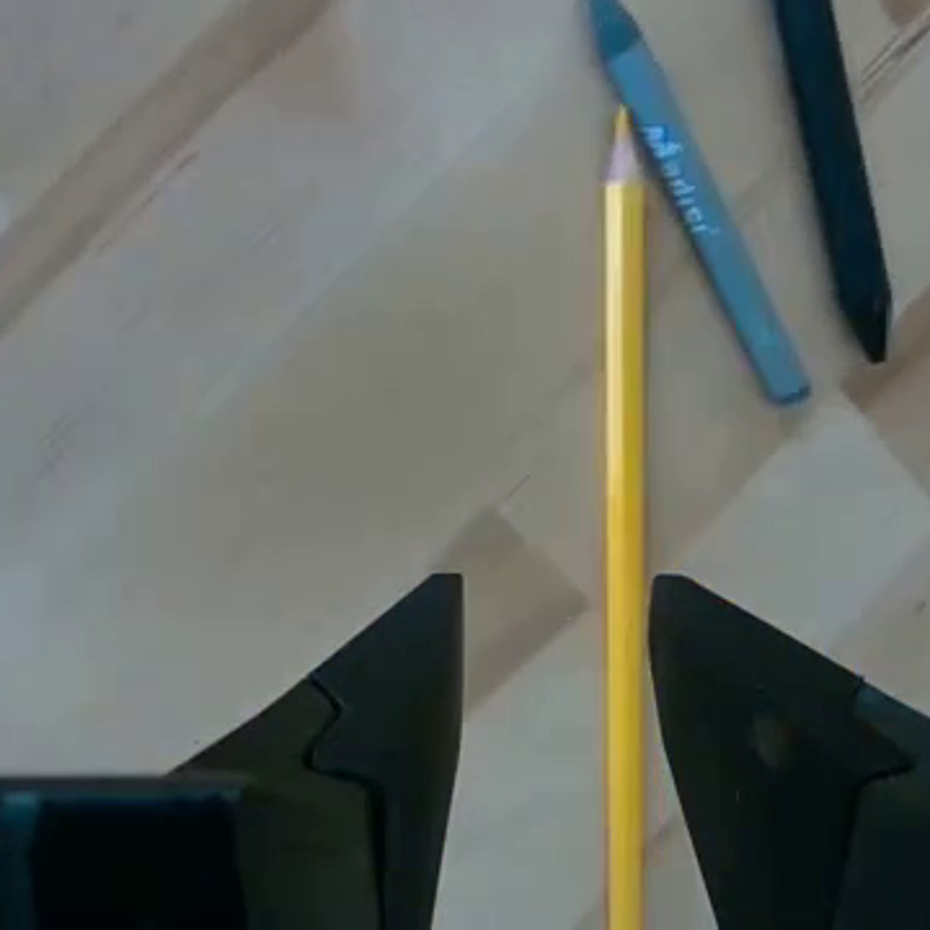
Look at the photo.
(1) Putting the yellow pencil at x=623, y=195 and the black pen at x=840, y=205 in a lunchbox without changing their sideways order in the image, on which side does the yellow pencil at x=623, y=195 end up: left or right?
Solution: Left.
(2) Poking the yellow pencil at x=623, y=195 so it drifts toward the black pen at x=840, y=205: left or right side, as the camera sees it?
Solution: Left.
